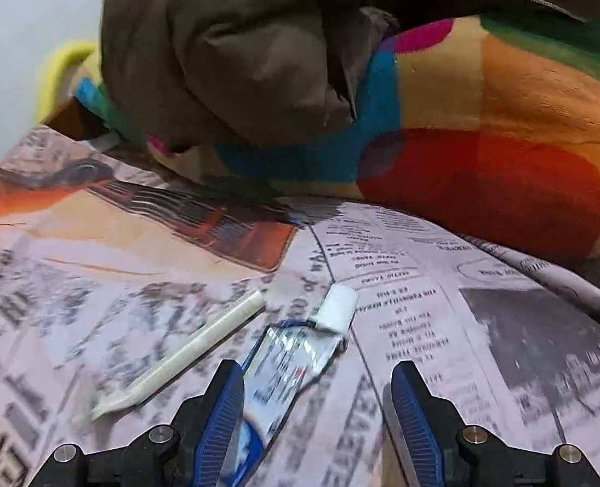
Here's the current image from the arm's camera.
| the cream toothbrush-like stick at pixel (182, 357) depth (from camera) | 0.136 m. |
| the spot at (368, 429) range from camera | 0.111 m. |
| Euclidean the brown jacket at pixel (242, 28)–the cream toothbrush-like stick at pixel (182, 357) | 0.146 m. |
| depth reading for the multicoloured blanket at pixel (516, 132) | 0.174 m. |
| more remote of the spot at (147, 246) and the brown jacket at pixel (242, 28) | The spot at (147, 246). |
